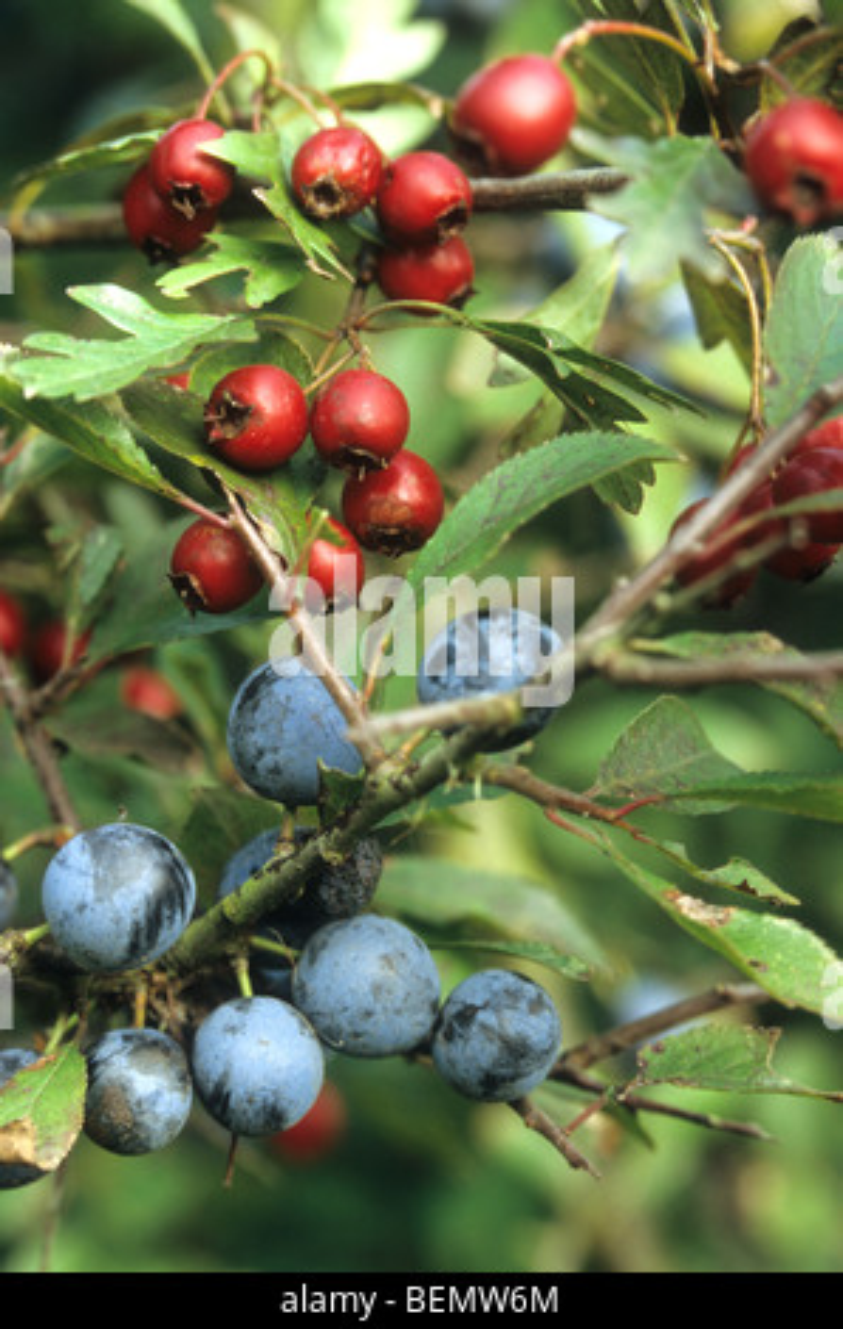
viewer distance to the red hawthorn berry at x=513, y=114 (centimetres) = 19.3
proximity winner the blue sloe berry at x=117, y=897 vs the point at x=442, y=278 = blue sloe berry at x=117, y=897
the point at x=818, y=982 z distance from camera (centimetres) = 15.9
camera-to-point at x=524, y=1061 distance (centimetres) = 17.5
